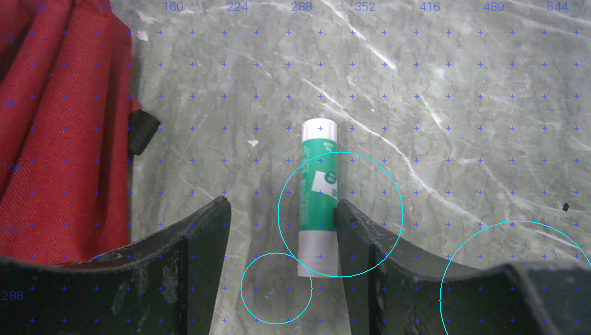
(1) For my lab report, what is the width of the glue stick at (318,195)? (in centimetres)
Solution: Roughly 1.8 cm
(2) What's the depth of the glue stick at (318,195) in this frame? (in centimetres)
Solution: Roughly 14.8 cm
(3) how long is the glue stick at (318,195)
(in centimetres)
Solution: Roughly 8.1 cm
